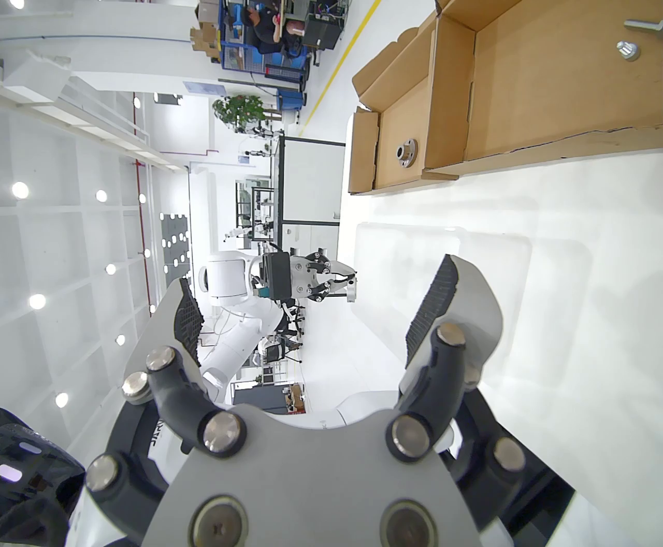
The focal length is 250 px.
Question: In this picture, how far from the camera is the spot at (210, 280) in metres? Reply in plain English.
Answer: The spot at (210, 280) appears at a camera distance of 0.46 metres.

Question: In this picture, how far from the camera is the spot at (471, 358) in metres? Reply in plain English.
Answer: The spot at (471, 358) appears at a camera distance of 0.07 metres.

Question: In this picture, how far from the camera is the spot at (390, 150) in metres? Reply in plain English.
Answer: The spot at (390, 150) appears at a camera distance of 0.58 metres.

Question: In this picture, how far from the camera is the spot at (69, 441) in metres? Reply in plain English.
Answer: The spot at (69, 441) appears at a camera distance of 3.61 metres.

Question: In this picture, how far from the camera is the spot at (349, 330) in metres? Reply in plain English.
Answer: The spot at (349, 330) appears at a camera distance of 2.82 metres.

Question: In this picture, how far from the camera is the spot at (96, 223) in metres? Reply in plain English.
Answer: The spot at (96, 223) appears at a camera distance of 4.38 metres.

